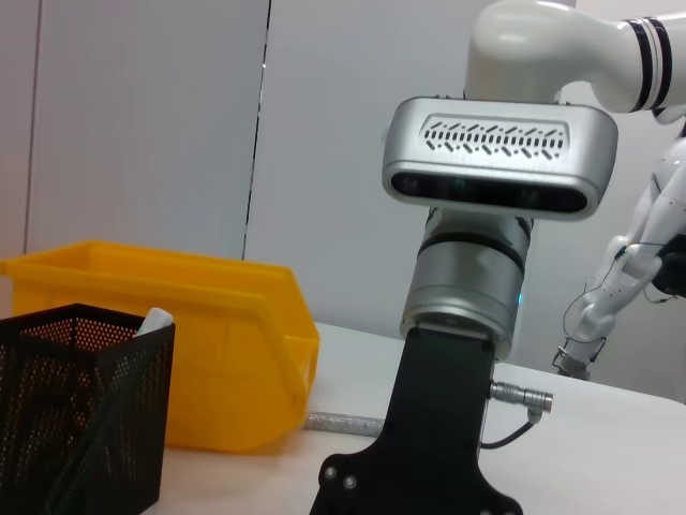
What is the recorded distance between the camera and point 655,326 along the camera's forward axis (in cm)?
245.8

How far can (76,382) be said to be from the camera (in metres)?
0.328

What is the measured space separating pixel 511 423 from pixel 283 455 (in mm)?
242

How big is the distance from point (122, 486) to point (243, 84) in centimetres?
64.3

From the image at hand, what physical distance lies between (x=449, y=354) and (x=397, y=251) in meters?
0.588

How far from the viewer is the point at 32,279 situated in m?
0.450

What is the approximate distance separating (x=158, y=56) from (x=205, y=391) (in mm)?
410

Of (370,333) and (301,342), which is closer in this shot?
(301,342)

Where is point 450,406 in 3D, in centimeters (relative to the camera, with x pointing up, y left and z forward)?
(-6.7, -5.3, 30.1)

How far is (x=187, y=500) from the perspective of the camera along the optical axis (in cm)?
40.8

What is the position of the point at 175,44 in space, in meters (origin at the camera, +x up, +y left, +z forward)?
(0.241, 0.180, 0.735)

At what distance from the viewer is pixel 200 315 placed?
1.475ft

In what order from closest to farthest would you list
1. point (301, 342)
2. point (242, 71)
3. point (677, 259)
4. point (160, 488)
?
1. point (160, 488)
2. point (301, 342)
3. point (242, 71)
4. point (677, 259)

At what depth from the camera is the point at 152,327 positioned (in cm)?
37.6

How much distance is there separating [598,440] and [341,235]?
0.441 meters

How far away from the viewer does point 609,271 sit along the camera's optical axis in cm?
194.4

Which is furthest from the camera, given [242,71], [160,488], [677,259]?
[677,259]

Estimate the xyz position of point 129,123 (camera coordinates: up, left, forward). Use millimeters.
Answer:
(142, 215, 683)

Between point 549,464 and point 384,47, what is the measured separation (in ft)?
1.889

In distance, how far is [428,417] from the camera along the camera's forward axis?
11.79 inches

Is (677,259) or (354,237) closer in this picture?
(354,237)

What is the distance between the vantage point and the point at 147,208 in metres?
0.734

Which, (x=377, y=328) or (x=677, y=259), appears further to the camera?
(x=677, y=259)
